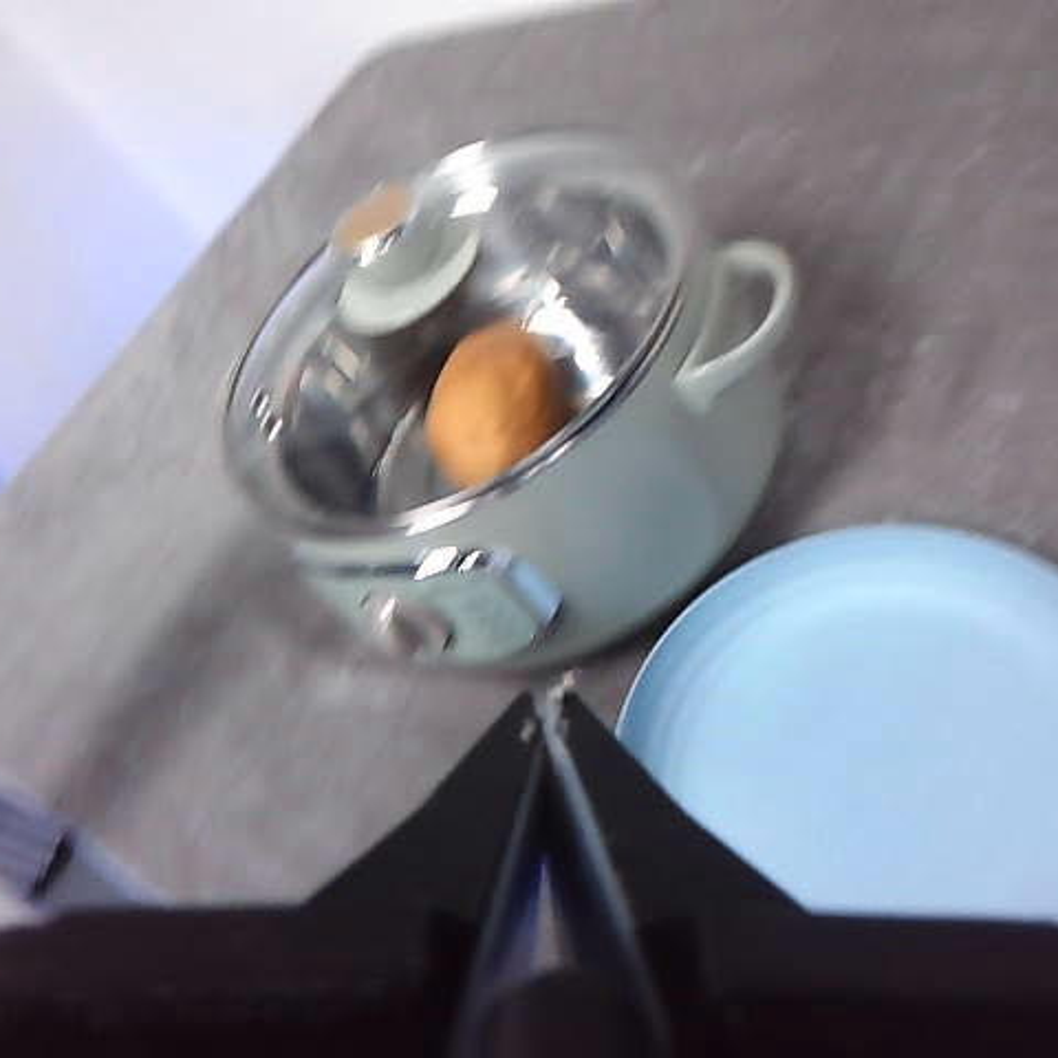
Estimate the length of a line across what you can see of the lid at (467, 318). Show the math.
Physical span ≈ 22.2 cm
Endpoints: (273, 513), (632, 154)
Apparent span = √((632 - 273)² + (513 - 154)²) = 508 px
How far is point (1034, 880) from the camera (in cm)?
33.7
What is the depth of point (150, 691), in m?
0.608
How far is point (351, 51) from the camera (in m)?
1.052
